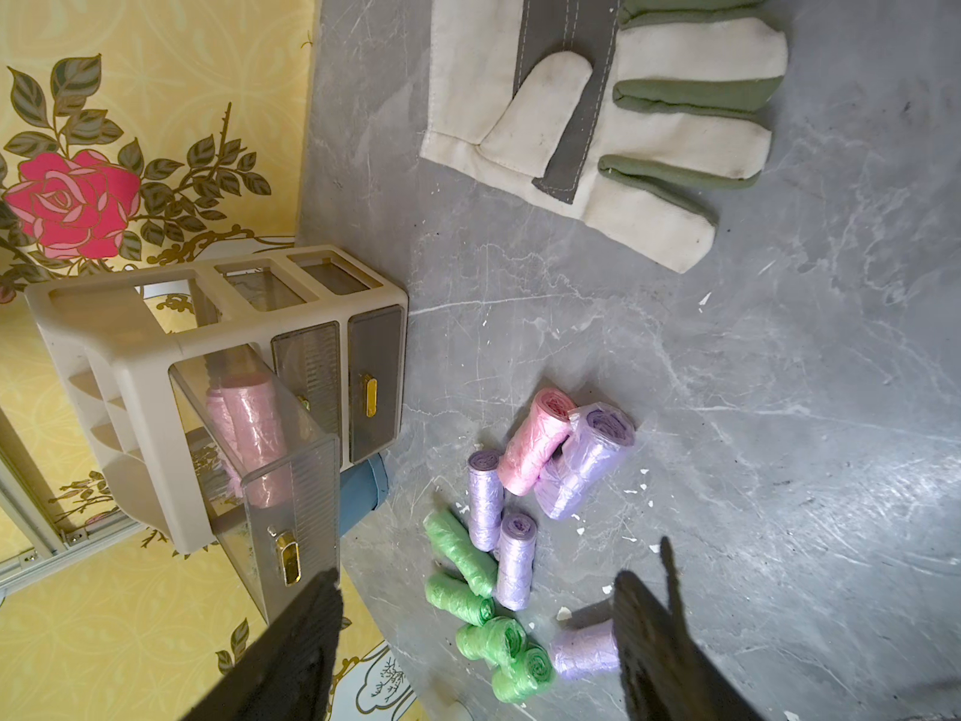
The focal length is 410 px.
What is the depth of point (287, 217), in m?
0.606
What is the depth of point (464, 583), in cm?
52.3
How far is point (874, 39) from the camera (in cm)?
17.5
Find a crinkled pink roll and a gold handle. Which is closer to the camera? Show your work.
Crinkled pink roll: at (543, 431), depth ≈ 32.4 cm
Gold handle: at (367, 379), depth ≈ 44.6 cm
Compare the depths: 32.4 < 44.6
Closer to the camera: crinkled pink roll
